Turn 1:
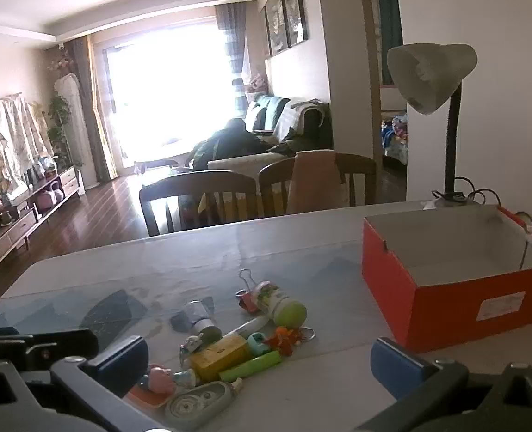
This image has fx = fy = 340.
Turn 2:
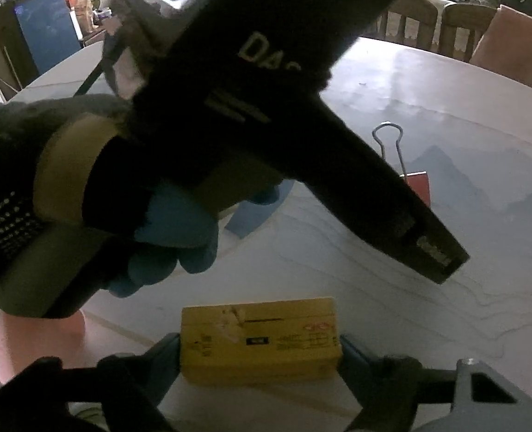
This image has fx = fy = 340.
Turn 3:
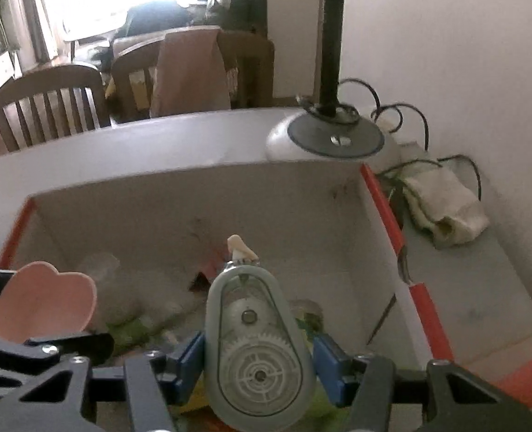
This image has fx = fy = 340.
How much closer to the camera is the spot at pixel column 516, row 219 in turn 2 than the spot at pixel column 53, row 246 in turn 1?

2.68 m.

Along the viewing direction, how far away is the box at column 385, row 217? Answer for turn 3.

~0.21 m.

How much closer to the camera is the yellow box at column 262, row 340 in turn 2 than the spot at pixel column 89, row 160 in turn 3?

0.33 m.

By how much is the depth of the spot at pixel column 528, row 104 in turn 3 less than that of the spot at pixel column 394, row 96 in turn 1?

4.01 m.

